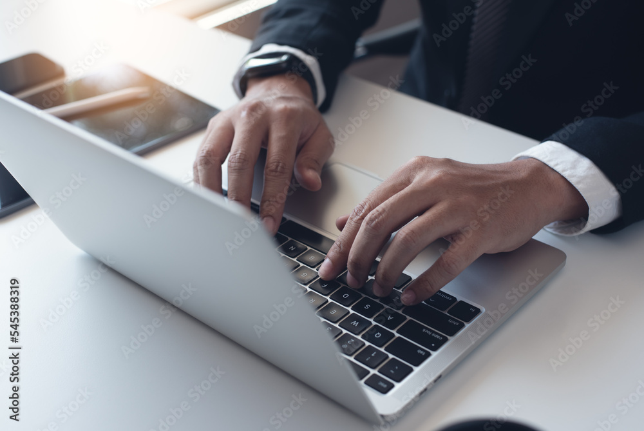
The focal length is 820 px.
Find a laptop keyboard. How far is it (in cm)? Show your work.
Location: (369, 314)
Edge pixels: (251, 208), (435, 353)
Size in pixels = √((435 − 251)² + (353 − 208)²) = 234 px
True size ≈ 15.6 cm
Depth = focal length × true size ÷ size in pixels = 820 × 15.6 ÷ 234 = 54.7 cm
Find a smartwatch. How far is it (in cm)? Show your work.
Location: (276, 68)
Edge pixels: (241, 67), (312, 73)
Size in pixels = √((312 − 241)² + (73 − 67)²) = 71 px
True size ≈ 6.9 cm
Depth = focal length × true size ÷ size in pixels = 820 × 6.9 ÷ 71 = 79.7 cm
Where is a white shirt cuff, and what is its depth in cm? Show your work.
Location: (583, 183)
Edge pixels: (544, 142), (607, 223)
Size in pixels = √((607 − 544)² + (223 − 142)²) = 103 px
True size ≈ 7.8 cm
Depth = focal length × true size ÷ size in pixels = 820 × 7.8 ÷ 103 = 62.1 cm
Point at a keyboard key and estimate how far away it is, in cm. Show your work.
Location: (434, 319)
Edge pixels: (405, 307), (460, 329)
Size in pixels = √((460 − 405)² + (329 − 307)²) = 59 px
True size ≈ 4.0 cm
Depth = focal length × true size ÷ size in pixels = 820 × 4.0 ÷ 59 = 55.6 cm
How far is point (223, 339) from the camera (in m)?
0.556
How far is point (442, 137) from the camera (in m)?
0.740
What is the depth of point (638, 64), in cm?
82.9
